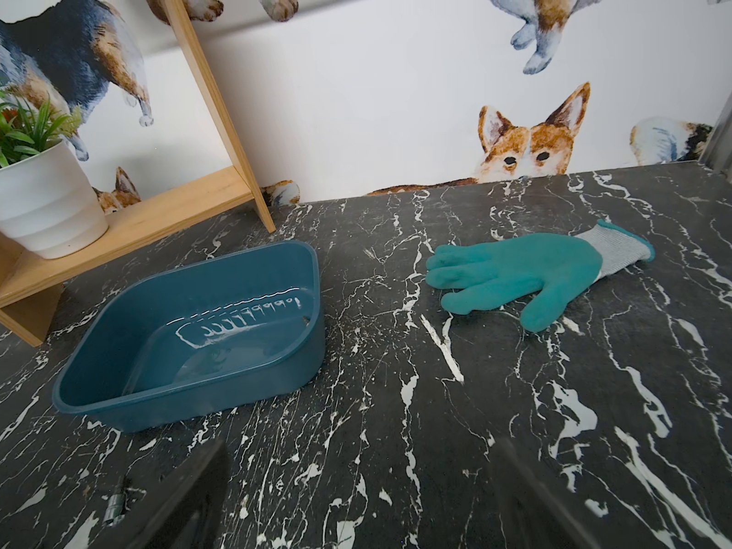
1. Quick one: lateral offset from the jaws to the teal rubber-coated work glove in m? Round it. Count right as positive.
+0.19
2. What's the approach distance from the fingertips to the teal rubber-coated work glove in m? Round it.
0.23
